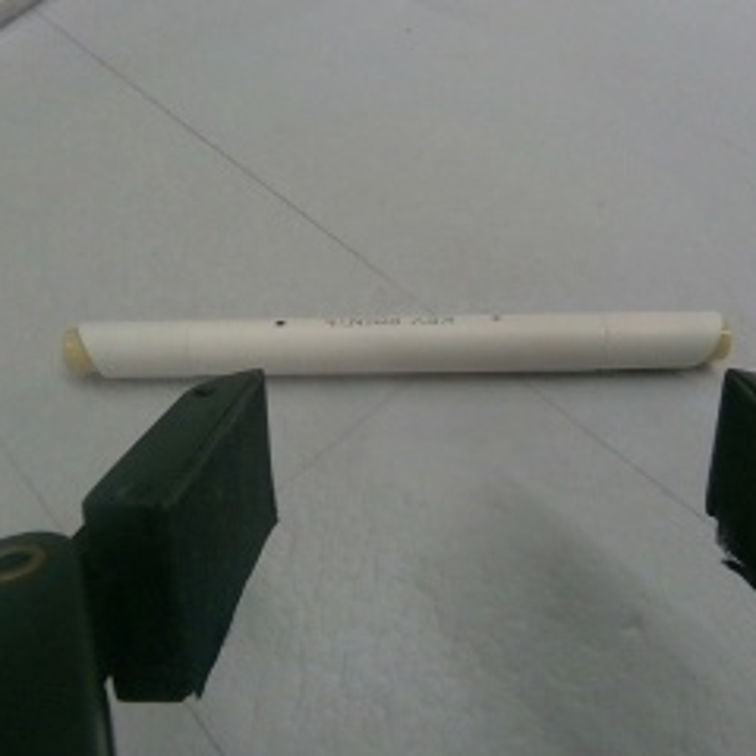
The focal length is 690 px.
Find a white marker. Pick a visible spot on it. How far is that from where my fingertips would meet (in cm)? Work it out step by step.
Where the fingertips would meet: at (484, 429), depth: about 11.2 cm
White marker: at (395, 341), depth: about 15.1 cm
Forward = object depth - fingertip depth = 15.1 - 11.2 = 3.9 cm
Right of the fingertips: about -1.6 cm
Down from the fingertips: about -1.7 cm
Straight-line distance = sqrt(forward^2 + right^2 + down^2) = sqrt(3.9^2 + (-1.6)^2 + (-1.7)^2) = 4.5 cm
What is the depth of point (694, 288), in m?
0.174
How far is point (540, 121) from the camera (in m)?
0.212
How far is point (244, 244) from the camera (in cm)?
18.4
